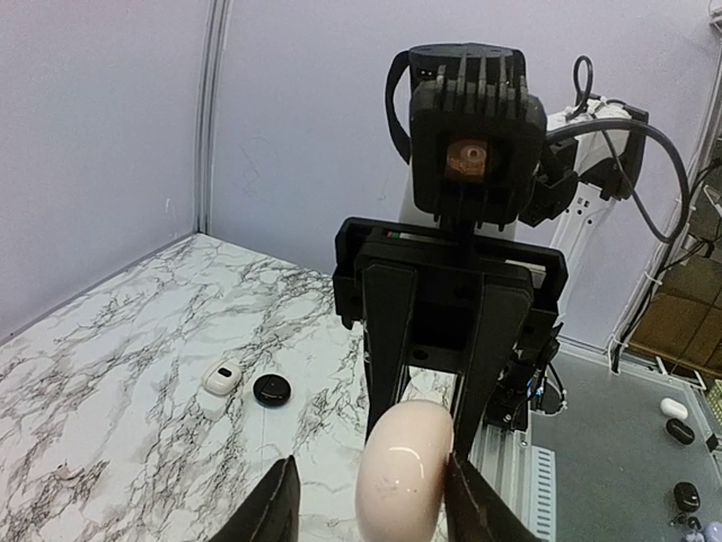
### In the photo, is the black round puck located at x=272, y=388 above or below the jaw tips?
above

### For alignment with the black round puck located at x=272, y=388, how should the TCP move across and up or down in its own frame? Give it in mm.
127 mm left, then 241 mm down

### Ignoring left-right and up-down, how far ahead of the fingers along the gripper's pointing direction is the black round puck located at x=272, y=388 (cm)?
30.8 cm

